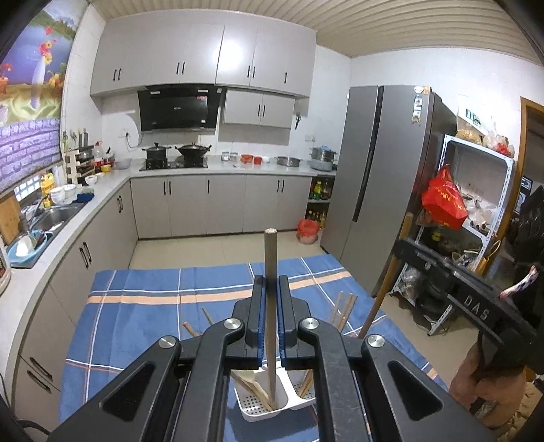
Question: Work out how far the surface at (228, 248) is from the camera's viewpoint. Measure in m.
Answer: 2.15 meters

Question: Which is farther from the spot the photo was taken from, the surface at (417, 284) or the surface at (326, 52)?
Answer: the surface at (326, 52)

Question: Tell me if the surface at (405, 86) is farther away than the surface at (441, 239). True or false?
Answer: false

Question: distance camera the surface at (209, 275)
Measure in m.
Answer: 0.59 meters

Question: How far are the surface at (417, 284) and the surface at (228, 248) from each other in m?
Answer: 1.87 meters

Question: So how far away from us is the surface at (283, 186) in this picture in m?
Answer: 2.33 meters

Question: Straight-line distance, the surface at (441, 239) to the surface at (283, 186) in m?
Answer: 1.71 meters

